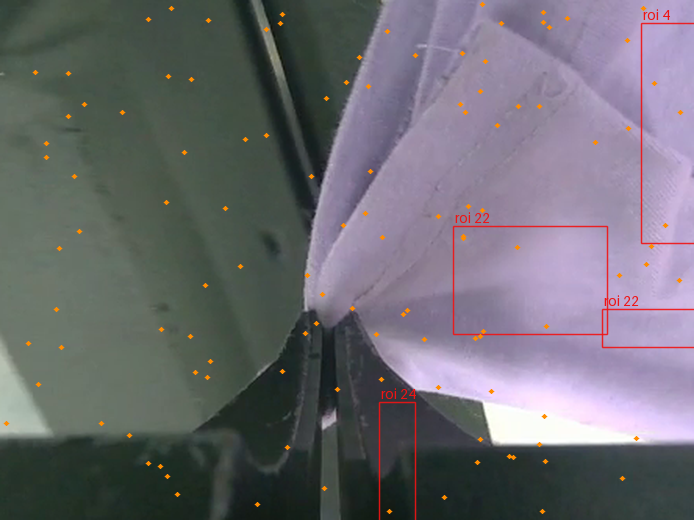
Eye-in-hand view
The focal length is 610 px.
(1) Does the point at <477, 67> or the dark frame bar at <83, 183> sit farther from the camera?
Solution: the dark frame bar at <83, 183>
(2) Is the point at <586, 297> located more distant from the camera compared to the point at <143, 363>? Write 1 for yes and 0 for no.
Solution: 0
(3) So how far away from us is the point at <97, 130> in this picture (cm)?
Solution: roughly 18.1 cm
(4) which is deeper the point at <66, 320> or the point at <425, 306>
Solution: the point at <66, 320>
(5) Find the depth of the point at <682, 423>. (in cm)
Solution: roughly 18.8 cm
